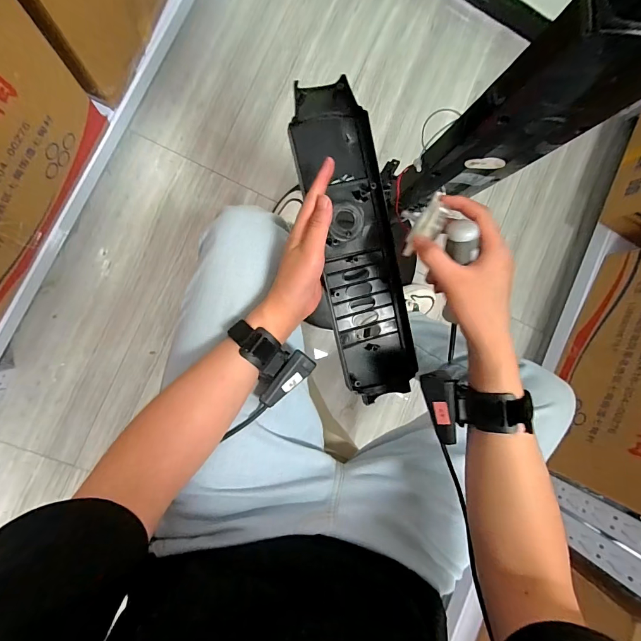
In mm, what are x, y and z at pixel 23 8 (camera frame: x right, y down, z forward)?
(-405, -425, 502)

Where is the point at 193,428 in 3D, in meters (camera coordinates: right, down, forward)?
(-0.119, 0.101, 0.346)

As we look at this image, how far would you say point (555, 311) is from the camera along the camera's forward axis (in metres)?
1.165

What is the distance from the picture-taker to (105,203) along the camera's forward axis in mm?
921

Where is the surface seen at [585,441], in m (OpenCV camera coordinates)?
(0.594, 0.271, 0.824)

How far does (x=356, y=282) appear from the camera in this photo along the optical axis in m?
0.450

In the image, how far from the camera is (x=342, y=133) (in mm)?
422

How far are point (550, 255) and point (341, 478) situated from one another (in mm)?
1099

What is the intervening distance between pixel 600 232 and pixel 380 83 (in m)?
0.786

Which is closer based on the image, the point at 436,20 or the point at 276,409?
the point at 276,409

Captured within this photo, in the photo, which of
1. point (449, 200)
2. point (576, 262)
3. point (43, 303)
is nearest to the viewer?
point (449, 200)

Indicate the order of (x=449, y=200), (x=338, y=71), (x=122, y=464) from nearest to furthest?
(x=122, y=464)
(x=449, y=200)
(x=338, y=71)

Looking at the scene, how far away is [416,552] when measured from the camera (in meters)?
0.436

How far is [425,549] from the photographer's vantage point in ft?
1.450

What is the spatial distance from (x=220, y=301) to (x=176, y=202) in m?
0.671

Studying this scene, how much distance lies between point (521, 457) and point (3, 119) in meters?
0.794

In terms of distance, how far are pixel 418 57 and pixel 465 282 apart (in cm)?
108.7

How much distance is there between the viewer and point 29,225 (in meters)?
0.690

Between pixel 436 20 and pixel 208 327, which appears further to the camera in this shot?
pixel 436 20

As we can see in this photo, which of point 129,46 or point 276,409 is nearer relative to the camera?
point 276,409

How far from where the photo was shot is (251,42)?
3.273 feet

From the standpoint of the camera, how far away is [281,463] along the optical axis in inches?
16.97

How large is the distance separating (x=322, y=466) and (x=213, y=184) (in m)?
0.805
